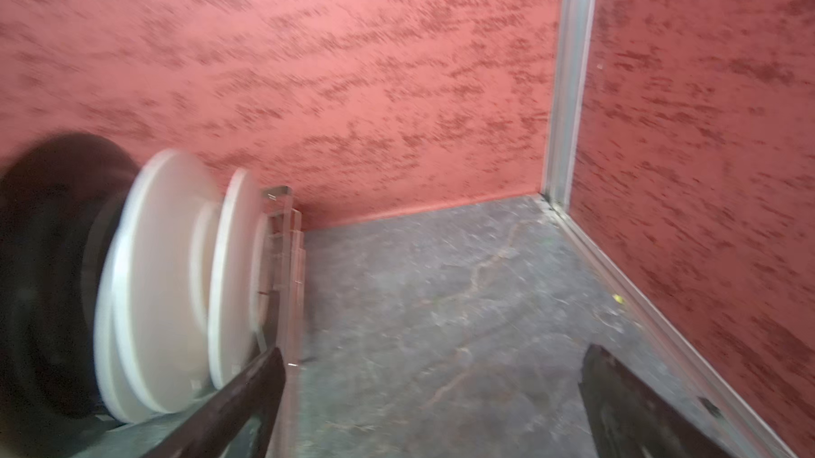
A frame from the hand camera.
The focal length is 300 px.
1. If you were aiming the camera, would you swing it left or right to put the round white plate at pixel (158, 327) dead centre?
left
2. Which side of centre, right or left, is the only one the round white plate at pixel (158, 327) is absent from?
right
